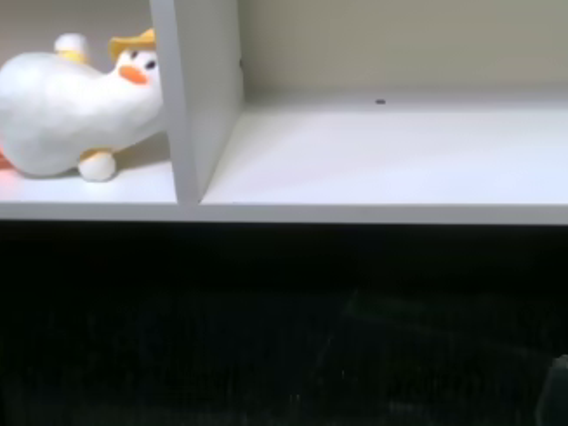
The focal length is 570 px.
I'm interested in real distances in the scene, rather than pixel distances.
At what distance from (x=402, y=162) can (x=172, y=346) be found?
0.180m

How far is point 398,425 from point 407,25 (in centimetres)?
28.5

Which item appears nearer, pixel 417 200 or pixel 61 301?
pixel 417 200

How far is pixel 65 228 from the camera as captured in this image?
0.470 meters

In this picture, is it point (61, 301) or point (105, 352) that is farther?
point (61, 301)

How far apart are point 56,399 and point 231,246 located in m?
0.168

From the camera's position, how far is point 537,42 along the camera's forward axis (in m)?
0.424

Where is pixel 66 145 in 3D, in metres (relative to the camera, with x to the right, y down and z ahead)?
(-0.131, -0.041, 0.338)

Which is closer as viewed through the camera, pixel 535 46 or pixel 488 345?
pixel 488 345

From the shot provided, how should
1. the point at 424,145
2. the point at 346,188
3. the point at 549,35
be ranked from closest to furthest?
the point at 346,188, the point at 424,145, the point at 549,35

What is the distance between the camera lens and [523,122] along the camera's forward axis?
39.4cm

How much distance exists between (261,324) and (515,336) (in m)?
0.152

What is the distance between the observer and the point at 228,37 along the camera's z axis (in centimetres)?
39.1

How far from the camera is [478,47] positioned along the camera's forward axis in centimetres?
43.0

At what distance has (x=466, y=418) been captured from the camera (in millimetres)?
295

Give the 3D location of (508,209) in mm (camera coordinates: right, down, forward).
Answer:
(120, -2, 306)

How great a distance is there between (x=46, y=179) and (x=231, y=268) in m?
0.142

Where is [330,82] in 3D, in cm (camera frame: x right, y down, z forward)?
(3.8, -10.5, 45.5)

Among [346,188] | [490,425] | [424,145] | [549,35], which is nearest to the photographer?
[490,425]

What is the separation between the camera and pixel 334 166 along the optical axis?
13.81 inches

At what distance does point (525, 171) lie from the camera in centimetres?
33.4

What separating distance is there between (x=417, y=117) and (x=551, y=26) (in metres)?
0.124

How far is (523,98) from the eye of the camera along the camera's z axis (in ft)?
1.406
